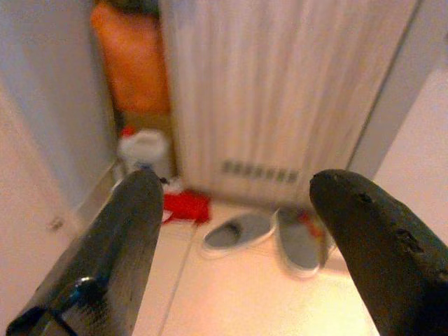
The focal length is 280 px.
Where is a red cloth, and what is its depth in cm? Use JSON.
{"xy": [190, 206], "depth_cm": 97.2}
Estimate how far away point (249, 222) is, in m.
0.920
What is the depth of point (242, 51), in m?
0.651
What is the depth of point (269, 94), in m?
0.700
